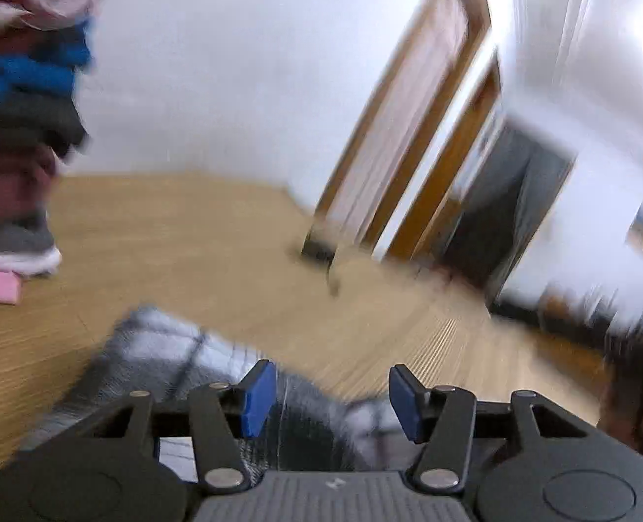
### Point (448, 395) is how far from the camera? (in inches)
3.5

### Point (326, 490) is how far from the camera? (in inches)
2.1

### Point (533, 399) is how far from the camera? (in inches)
3.1

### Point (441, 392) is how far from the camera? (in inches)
3.6

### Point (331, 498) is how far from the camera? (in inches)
2.0

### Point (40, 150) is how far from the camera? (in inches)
9.3

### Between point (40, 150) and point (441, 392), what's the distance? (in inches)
13.3

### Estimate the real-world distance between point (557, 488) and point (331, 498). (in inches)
1.6

